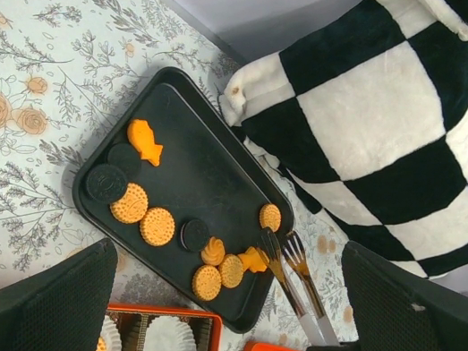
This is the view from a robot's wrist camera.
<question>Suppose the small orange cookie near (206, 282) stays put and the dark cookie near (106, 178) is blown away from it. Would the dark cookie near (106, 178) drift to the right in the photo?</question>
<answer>no</answer>
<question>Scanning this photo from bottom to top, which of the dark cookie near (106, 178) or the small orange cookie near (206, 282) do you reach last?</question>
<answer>the dark cookie</answer>
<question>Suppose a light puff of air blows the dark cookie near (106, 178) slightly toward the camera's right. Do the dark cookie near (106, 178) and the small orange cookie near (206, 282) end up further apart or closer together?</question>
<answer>closer together</answer>
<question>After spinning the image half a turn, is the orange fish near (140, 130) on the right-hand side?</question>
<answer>yes</answer>
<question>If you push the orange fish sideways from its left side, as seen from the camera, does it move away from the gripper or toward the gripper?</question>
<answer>toward the gripper</answer>
